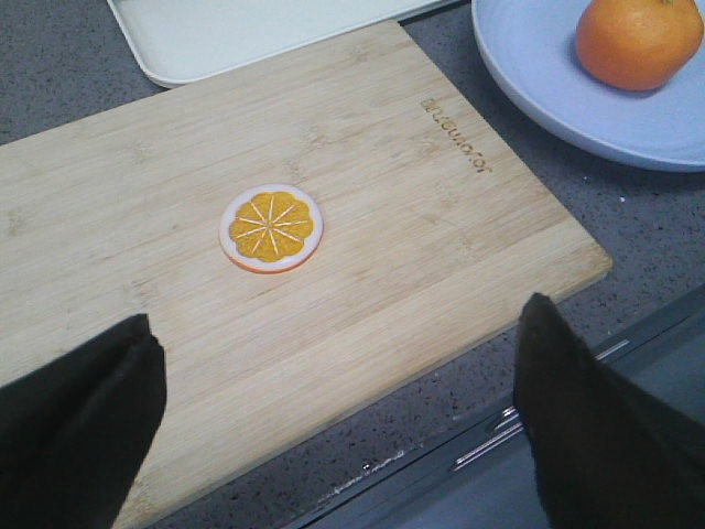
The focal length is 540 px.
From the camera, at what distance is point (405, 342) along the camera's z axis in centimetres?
27.5

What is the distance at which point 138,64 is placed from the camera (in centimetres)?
39.8

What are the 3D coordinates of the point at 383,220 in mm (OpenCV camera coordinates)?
(18, -11, 315)

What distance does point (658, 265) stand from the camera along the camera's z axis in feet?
1.014

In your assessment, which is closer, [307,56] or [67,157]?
[67,157]

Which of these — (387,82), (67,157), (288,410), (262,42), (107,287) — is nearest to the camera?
(288,410)

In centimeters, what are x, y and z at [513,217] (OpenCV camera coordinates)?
(9.4, -1.3, 31.7)

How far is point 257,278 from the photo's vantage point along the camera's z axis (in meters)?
0.291

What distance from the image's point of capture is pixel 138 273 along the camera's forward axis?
0.290 m

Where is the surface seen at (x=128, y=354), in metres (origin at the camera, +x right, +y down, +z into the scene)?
(-0.037, 0.019, 0.088)

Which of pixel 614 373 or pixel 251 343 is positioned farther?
pixel 251 343

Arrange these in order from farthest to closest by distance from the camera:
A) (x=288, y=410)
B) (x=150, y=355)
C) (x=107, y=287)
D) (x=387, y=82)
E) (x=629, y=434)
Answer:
1. (x=387, y=82)
2. (x=107, y=287)
3. (x=288, y=410)
4. (x=150, y=355)
5. (x=629, y=434)

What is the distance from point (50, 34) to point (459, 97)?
0.312 metres

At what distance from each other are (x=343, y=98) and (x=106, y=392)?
31.5 centimetres

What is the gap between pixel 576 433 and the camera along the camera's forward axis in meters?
0.085

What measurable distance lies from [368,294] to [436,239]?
5.3cm

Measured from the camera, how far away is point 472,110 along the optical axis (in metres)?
0.362

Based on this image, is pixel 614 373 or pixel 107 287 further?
pixel 107 287

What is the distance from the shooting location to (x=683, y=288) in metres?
0.301

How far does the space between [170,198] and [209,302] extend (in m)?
0.074

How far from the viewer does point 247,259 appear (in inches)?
11.53

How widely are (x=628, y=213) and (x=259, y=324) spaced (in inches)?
8.98

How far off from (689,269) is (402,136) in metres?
0.184
